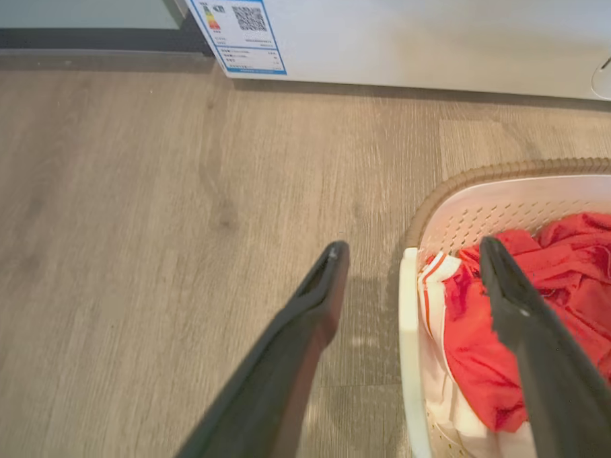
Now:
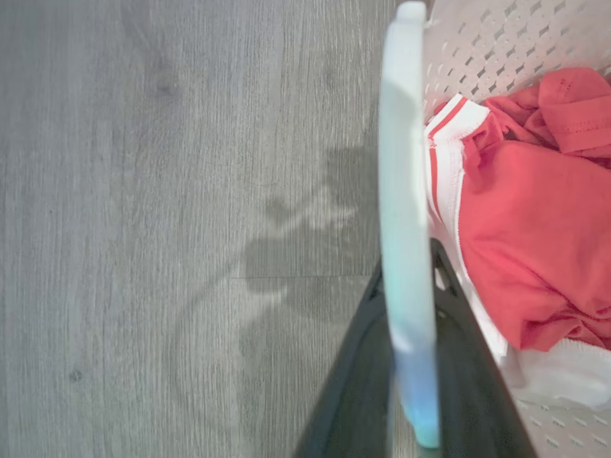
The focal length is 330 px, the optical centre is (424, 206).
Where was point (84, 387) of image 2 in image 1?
out of view
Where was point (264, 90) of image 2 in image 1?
[304, 222]
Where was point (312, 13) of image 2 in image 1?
[344, 164]
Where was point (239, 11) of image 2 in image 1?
[290, 164]
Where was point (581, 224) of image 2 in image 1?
hidden
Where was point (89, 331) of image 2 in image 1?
[124, 443]
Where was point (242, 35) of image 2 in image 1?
[290, 182]
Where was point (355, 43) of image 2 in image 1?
[377, 185]
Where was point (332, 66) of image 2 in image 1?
[359, 203]
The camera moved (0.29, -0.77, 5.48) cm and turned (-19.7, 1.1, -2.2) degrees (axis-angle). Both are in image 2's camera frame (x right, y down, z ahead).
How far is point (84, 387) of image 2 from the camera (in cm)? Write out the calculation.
Same point in image 1: out of view, so can't triangulate
Depth by eye ≈ 24.1 cm
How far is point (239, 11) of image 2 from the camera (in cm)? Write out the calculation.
Same point in image 1: (290, 164)
Lens distortion: too large to triangulate
Depth by eye ≈ 27.0 cm
